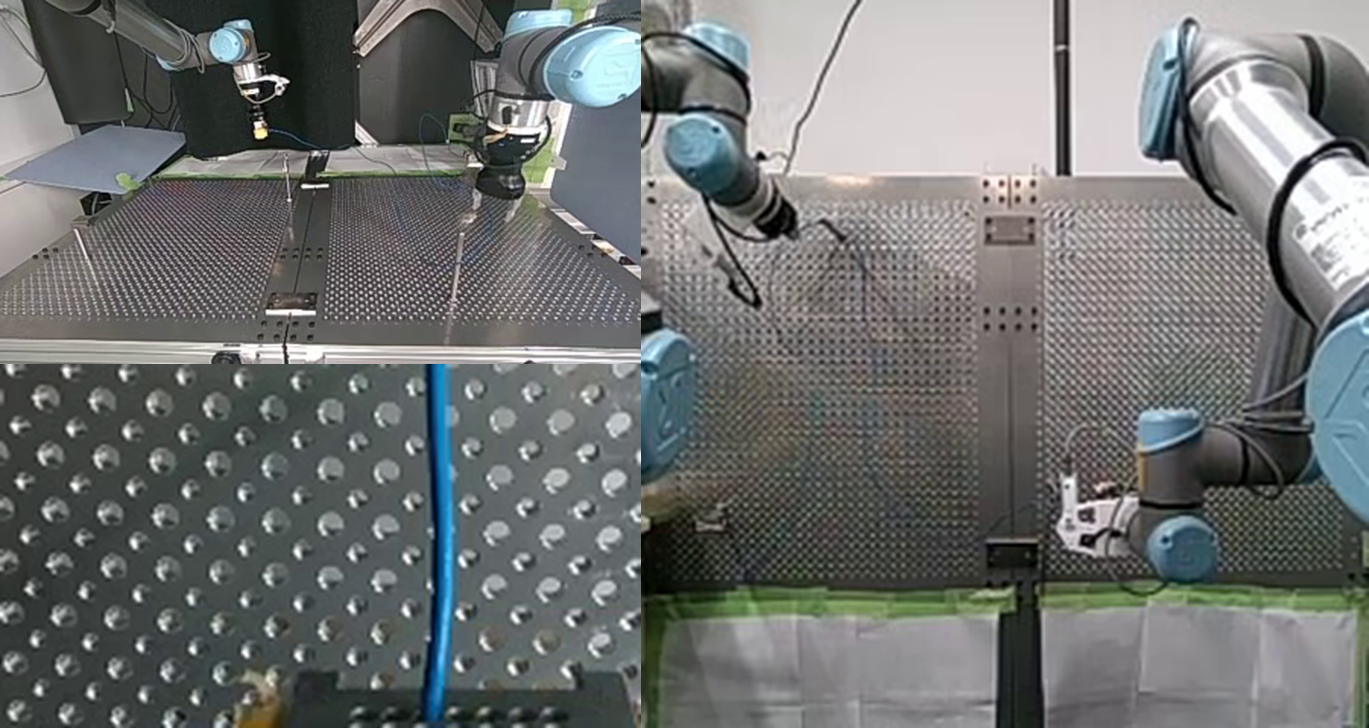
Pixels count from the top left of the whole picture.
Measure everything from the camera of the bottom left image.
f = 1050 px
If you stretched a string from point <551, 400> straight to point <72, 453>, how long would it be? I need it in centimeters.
17.0 centimetres
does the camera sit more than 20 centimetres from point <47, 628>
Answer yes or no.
yes
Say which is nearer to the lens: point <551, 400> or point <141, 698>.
point <551, 400>
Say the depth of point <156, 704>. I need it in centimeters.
40.9 centimetres
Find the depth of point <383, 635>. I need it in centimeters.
39.1 centimetres
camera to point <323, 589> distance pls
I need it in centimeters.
38.6 centimetres
